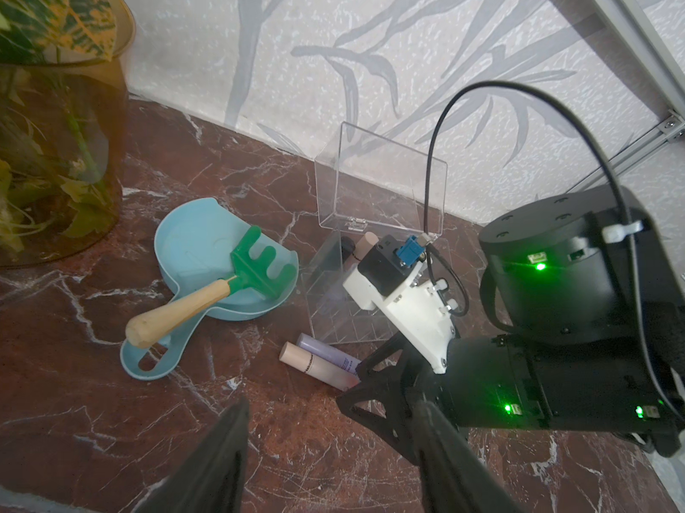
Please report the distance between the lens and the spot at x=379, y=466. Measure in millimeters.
Approximately 284 millimeters
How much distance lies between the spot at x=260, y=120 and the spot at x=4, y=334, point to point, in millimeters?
Approximately 412 millimeters
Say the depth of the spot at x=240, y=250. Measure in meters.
Approximately 0.318 meters
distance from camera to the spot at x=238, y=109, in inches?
Approximately 18.3 inches
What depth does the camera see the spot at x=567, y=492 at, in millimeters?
Approximately 398 millimeters
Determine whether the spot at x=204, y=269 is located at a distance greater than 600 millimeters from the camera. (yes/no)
No
